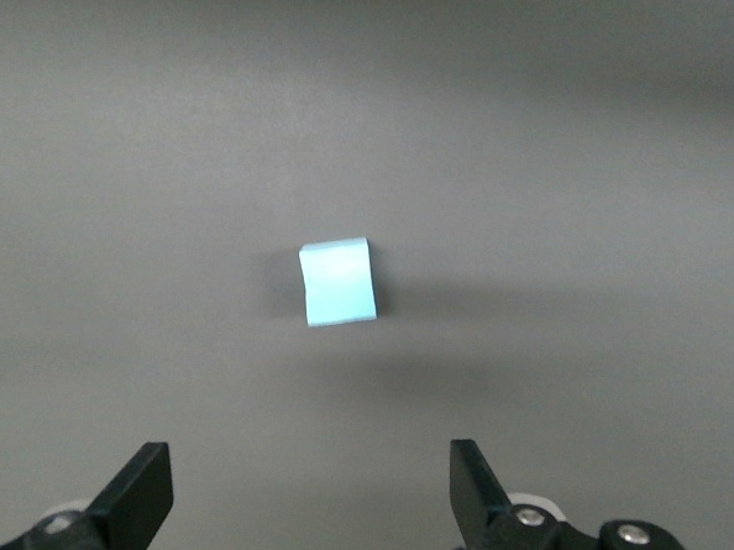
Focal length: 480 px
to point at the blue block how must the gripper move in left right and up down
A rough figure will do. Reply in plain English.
0 in to the right and 2 in up should do it.
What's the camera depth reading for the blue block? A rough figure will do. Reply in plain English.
I'd say 16 in.
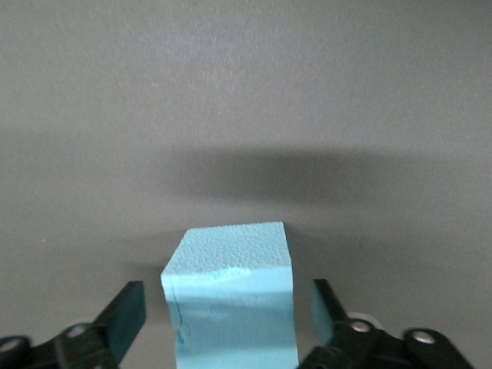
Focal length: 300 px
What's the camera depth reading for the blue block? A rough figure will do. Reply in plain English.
I'd say 5 in.
